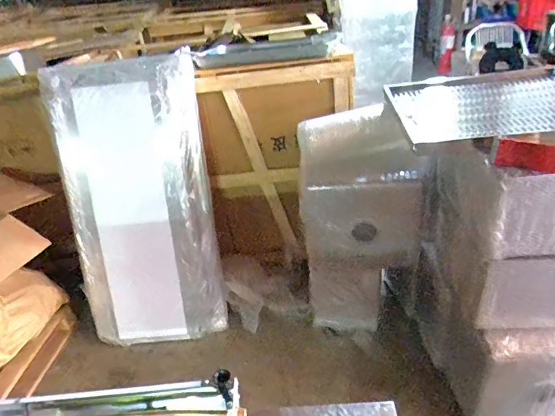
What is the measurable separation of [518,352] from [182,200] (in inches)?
50.26

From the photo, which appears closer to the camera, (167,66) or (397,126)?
(397,126)

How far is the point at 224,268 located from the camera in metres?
1.925

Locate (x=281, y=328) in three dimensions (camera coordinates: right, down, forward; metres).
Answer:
(0.016, 0.524, 1.891)

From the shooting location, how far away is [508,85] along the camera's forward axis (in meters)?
1.447

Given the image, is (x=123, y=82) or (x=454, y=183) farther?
(x=123, y=82)

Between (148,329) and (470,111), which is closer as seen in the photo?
(470,111)

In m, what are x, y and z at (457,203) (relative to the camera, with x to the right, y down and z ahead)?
(0.536, -0.014, 1.291)

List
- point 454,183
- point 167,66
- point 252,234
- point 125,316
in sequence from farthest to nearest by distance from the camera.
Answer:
1. point 252,234
2. point 125,316
3. point 167,66
4. point 454,183

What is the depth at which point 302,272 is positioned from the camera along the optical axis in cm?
213.1

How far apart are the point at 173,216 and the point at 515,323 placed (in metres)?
1.262

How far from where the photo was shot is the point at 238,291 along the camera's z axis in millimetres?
1920

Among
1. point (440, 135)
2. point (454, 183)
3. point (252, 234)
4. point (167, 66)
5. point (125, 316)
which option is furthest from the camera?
point (252, 234)

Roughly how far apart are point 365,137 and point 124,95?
961 mm

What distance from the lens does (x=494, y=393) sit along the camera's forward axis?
1.335 meters

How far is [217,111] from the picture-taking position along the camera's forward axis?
185.1 cm

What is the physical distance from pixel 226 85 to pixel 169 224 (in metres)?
0.627

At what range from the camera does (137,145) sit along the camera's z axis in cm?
174.4

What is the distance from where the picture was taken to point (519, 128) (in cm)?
121.9

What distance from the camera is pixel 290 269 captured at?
2.139 meters

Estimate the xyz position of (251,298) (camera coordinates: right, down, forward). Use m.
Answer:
(-0.117, 0.402, 1.932)

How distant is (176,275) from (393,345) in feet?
3.036

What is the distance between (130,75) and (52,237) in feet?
2.595
